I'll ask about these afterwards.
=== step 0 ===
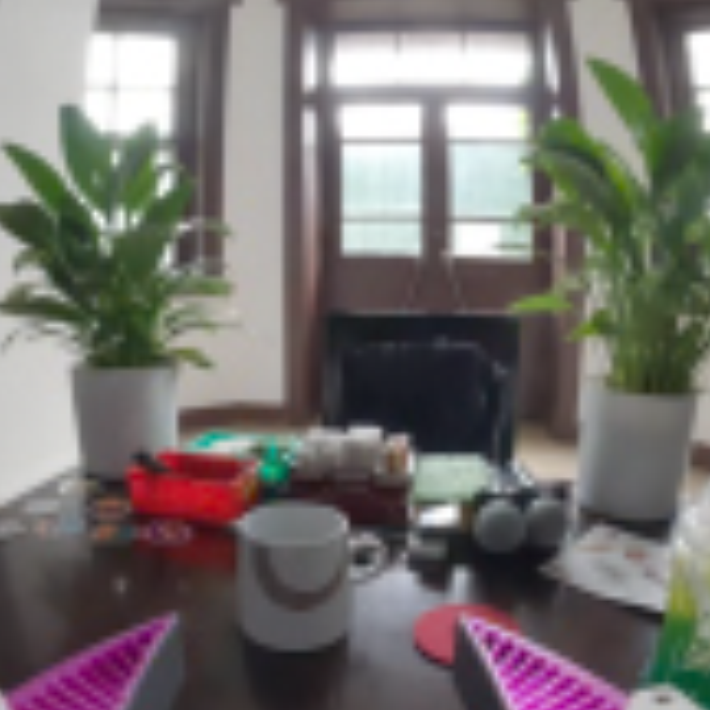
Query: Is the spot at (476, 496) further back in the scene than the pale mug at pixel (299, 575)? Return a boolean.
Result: true
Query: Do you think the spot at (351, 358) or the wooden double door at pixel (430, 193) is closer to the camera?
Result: spot at (351, 358)
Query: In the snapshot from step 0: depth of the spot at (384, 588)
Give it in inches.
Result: 19.2
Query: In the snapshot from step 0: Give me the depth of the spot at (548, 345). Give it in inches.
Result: 149.7
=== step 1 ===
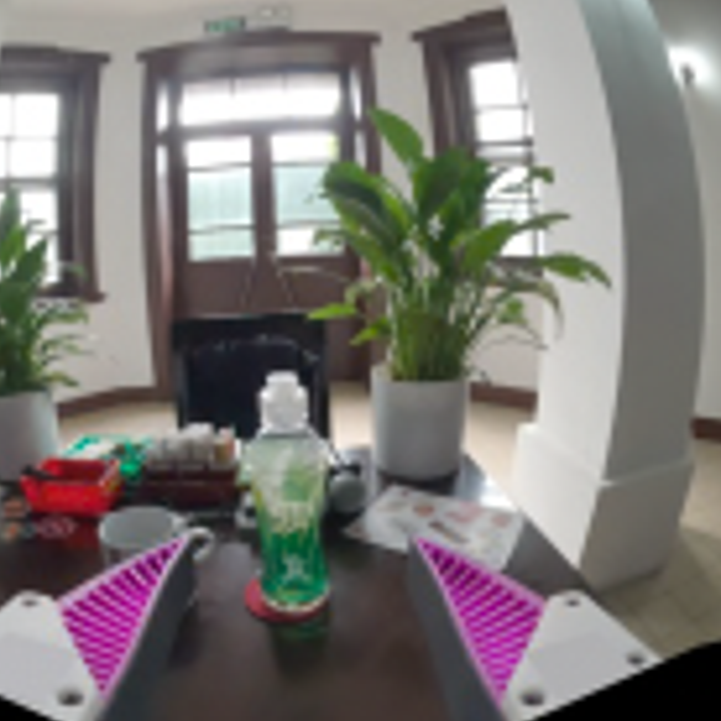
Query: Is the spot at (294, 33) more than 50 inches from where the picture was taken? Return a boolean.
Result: true
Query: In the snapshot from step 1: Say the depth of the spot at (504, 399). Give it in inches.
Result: 136.7
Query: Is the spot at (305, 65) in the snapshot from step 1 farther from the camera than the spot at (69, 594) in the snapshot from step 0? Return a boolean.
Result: true
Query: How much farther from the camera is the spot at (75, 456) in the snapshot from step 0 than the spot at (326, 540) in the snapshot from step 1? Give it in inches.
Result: 45.2
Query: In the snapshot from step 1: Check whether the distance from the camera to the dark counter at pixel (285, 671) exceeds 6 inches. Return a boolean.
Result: true
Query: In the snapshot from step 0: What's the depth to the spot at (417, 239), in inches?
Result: 149.8
